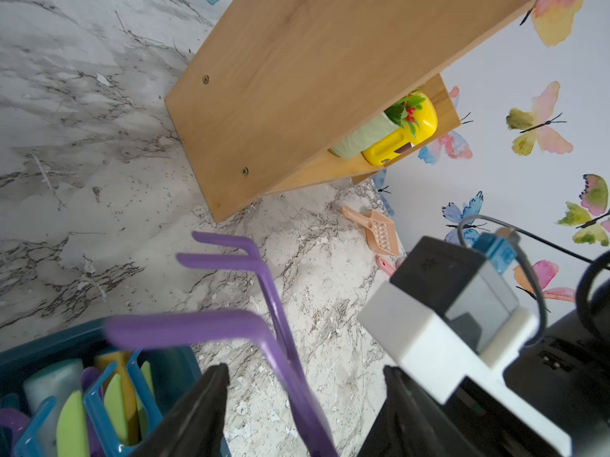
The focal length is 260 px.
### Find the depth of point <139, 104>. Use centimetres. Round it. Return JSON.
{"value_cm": 28}

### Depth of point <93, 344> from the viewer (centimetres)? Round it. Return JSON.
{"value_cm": 16}

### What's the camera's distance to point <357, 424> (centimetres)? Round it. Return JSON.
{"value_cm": 36}

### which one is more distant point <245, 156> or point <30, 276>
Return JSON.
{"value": "point <245, 156>"}

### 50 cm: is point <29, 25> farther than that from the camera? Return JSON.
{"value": false}

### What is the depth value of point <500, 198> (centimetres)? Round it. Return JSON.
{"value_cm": 55}

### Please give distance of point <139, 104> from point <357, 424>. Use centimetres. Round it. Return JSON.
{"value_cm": 47}

